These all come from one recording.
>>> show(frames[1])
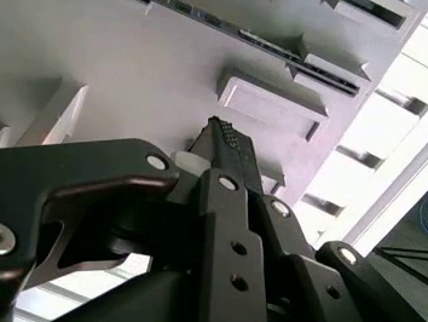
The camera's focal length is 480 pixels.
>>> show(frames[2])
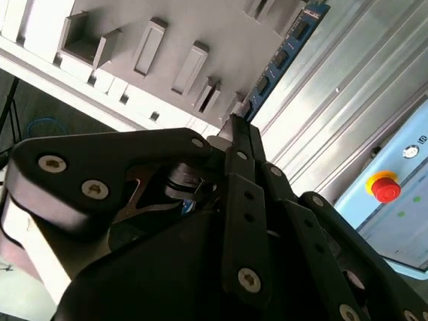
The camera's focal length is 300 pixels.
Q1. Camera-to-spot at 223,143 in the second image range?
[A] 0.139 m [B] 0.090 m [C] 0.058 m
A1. A

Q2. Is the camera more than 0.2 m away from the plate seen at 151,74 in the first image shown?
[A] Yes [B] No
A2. A

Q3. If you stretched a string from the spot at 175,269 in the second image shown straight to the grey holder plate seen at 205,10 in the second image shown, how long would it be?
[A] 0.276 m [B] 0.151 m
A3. A

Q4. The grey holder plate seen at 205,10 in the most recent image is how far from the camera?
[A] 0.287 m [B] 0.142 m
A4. A

